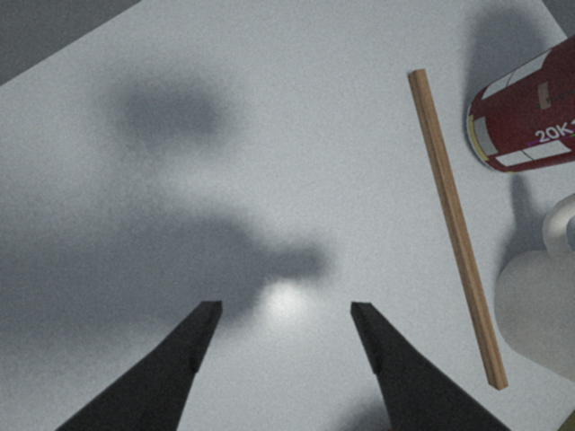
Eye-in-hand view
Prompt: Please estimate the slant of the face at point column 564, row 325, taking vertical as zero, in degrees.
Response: 2

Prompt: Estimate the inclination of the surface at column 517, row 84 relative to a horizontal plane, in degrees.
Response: 89

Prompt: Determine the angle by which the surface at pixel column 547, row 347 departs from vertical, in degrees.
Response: 3

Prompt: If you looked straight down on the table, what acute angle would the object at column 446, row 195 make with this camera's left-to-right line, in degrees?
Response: 75

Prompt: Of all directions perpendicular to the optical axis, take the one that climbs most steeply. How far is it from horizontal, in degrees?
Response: 11

